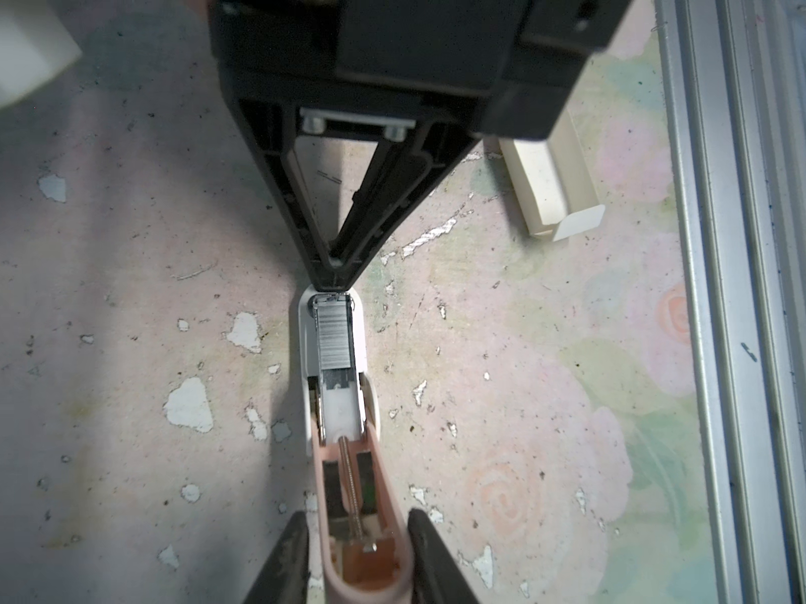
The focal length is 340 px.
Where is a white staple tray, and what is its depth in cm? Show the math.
Location: (550, 193)
Opposite edges: (515, 193), (587, 166)
Size in the image = √((587 - 515)² + (193 - 166)²) = 77 px
True size ≈ 3.8 cm
Distance = focal length · true size / size in the image = 340 · 3.8 / 77 = 16.8 cm
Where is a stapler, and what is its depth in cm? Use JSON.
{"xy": [335, 397], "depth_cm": 13.7}
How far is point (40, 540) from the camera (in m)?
0.123
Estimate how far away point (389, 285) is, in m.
0.155
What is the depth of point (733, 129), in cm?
19.9
